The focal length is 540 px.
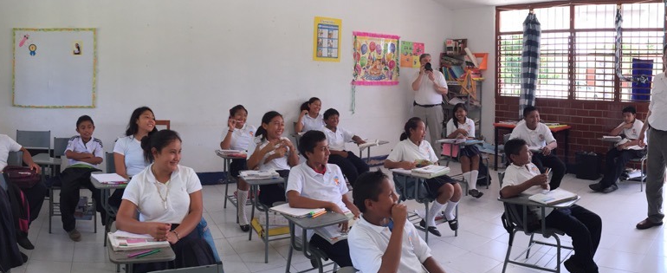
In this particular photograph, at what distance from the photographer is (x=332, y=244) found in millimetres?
3190

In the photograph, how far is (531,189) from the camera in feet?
13.3

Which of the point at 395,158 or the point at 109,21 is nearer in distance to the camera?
the point at 395,158

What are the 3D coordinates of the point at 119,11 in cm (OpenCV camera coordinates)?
(-265, -154, 645)

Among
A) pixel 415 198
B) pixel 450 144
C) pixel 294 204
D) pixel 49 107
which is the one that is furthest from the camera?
pixel 450 144

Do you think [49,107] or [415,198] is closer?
[415,198]

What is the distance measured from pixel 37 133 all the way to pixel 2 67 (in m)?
0.93

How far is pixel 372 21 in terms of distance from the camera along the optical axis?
839 cm

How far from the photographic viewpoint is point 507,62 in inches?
369

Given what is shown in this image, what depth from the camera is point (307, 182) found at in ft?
12.5

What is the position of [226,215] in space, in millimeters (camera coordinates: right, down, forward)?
(-1132, 824, 5615)

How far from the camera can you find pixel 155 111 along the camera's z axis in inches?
266

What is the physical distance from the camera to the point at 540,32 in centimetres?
893

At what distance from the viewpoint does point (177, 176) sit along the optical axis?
10.1 feet

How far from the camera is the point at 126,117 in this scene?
6.62m

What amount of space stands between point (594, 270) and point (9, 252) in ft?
12.7

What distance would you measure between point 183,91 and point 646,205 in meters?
5.68

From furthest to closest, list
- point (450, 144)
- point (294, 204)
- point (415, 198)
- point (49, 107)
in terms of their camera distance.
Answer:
point (450, 144) → point (49, 107) → point (415, 198) → point (294, 204)

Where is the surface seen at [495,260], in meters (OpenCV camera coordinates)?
(1.28, 0.99, 4.53)

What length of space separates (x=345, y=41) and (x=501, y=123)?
2.75m

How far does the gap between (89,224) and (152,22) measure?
2785 millimetres

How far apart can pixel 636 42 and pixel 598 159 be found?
5.92 ft

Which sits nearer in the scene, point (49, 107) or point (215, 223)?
point (215, 223)
